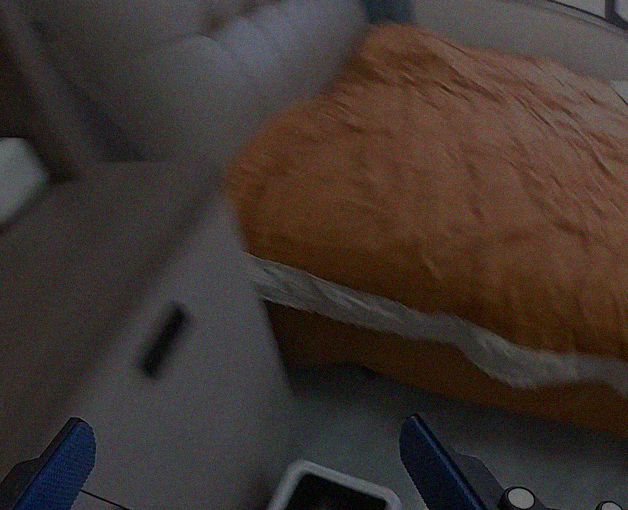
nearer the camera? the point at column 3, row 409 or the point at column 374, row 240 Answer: the point at column 3, row 409
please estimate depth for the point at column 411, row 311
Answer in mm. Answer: 654mm
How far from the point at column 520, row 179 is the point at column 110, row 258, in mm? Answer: 846mm
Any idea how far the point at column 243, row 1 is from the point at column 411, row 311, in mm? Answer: 801mm
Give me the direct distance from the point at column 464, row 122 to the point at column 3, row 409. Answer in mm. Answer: 1147mm
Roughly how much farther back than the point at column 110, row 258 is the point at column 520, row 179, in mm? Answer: 506mm
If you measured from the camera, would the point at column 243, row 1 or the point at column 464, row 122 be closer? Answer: the point at column 243, row 1
